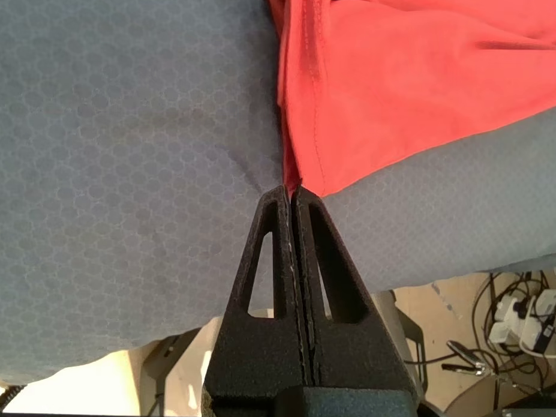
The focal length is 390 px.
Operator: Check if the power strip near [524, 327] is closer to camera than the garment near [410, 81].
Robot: No
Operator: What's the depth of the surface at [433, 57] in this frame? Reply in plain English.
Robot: Close to 232 mm.
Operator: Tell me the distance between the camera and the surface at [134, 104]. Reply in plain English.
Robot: It's about 178 mm away.
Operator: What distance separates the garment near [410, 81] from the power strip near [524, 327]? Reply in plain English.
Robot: Approximately 1294 mm.
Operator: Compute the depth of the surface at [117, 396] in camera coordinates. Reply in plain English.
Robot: The surface at [117, 396] sits about 686 mm away.
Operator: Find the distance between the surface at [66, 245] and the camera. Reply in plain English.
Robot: That's 175 mm.
